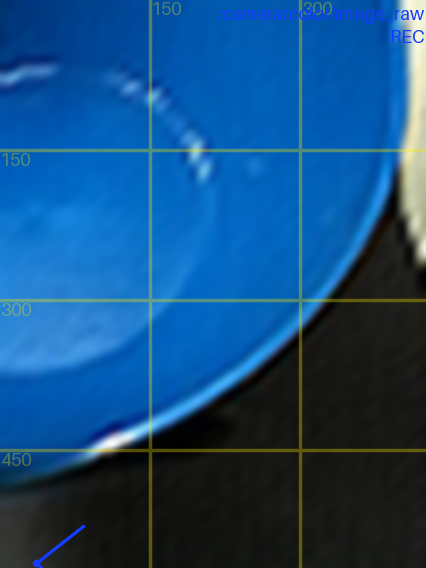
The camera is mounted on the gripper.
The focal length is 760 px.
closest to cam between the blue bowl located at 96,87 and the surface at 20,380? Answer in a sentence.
The nearer one is the surface at 20,380.
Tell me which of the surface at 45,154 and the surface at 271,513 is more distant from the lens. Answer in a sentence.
The surface at 271,513 is deeper.
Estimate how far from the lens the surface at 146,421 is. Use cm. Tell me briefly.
14.2cm, roughly.
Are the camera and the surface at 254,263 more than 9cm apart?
Yes
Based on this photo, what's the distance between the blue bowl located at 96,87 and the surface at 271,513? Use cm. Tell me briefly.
Somewhere around 29.5cm.
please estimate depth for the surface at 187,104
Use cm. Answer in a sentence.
That's 20.7cm.
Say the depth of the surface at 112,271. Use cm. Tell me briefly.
Maybe 18.9cm.
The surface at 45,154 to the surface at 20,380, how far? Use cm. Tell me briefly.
~6.2cm
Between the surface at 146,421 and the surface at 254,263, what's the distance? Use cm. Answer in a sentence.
It comes to 5.1cm.
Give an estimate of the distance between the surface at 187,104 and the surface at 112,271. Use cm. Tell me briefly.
approx 5.1cm
